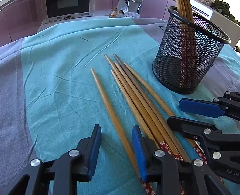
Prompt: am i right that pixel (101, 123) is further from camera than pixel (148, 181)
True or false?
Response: true

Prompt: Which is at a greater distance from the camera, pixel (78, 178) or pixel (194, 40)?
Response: pixel (194, 40)

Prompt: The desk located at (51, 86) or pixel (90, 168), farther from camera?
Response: desk located at (51, 86)

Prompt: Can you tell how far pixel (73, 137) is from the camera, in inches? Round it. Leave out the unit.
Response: 5

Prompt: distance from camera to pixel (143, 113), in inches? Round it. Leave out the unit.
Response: 6

